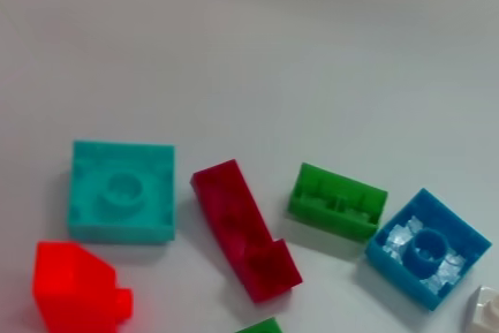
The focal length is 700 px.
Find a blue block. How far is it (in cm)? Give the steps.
Pixel: (425, 249)
Edge pixels: (391, 219), (460, 279)
Apparent size = √((460 − 391)² + (279 − 219)²) = 91 px
True size ≈ 3.1 cm
Depth = focal length × true size / apparent size = 700 × 3.1 / 91 = 23.8 cm
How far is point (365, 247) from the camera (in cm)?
24.3
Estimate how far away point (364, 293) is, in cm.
23.6
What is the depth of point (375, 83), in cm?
27.7
